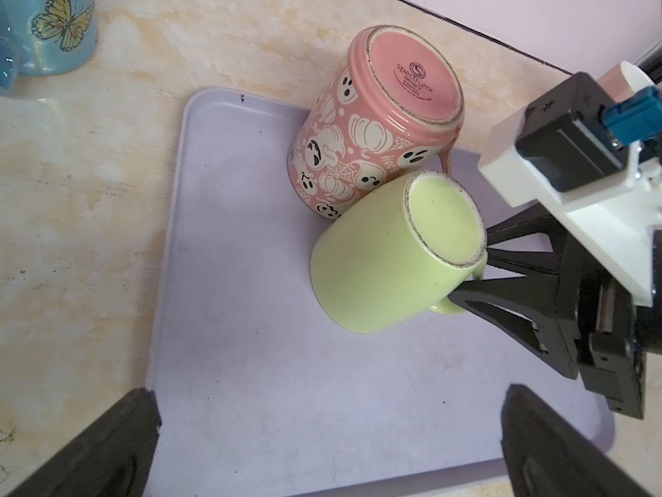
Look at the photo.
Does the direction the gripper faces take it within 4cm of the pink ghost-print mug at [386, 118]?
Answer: No
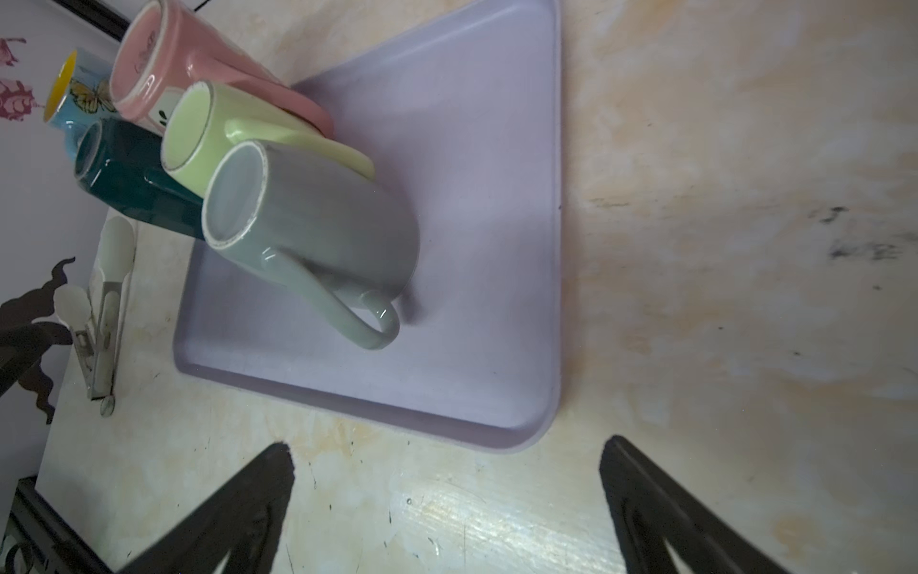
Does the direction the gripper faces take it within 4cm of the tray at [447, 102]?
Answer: No
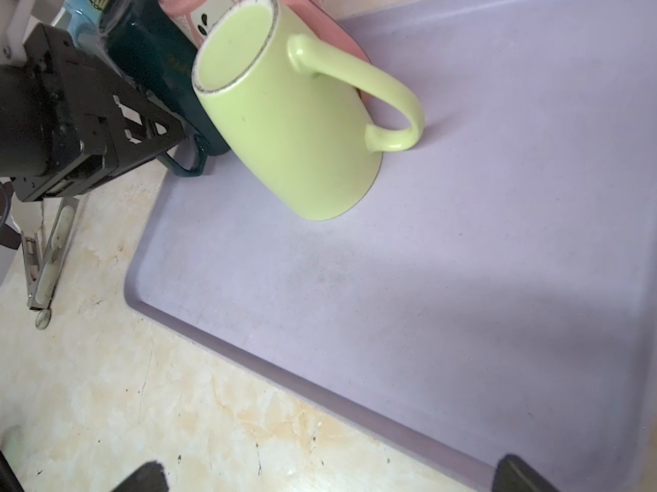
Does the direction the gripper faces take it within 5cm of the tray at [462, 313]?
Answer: No
